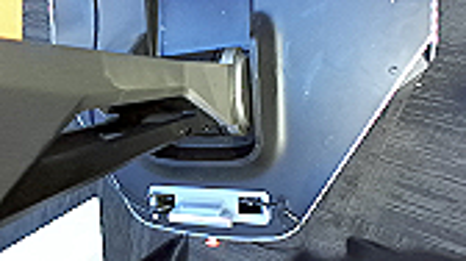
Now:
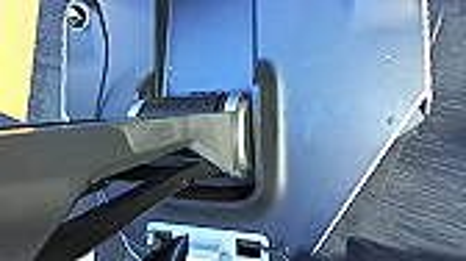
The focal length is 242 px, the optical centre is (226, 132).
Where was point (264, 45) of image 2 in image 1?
out of view
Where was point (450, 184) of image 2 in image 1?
[450, 140]
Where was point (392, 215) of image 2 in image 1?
[392, 173]
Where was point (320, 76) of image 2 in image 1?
[320, 26]
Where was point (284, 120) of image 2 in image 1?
[283, 76]
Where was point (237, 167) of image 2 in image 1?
[235, 123]
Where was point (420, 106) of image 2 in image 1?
[424, 52]
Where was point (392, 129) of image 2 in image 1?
[395, 78]
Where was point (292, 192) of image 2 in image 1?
[292, 149]
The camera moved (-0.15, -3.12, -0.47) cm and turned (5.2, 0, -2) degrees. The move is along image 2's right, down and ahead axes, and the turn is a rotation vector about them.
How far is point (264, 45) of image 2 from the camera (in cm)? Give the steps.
In image 1: out of view, so can't triangulate
Depth ≈ 39.5 cm
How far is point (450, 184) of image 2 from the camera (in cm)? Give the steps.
In image 1: (450, 140)
Lens distortion: small
With the camera's turn undone = (450, 140) rotated by (-5.2, 0, 2) degrees = (451, 170)
Parallax in y = 170 - 184 = -14 px
Pixels from centre = 170 - 132 = 38 px
Depth = (focal length × move down - pixels from centre × move ahead) / parallax = (242 × (-3.12) - 38 × (-0.47)) / (-14) = (-755.04 - (-17.86)) / (-14) = -737.18 / (-14) = 52.7 cm
